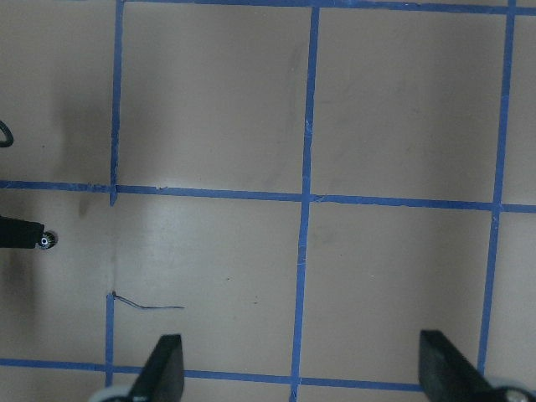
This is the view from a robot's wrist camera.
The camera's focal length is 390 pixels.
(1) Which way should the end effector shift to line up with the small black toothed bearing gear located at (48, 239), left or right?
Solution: Should be left.
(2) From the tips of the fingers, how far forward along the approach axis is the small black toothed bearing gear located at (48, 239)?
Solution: 33.3 centimetres in the pointing direction.
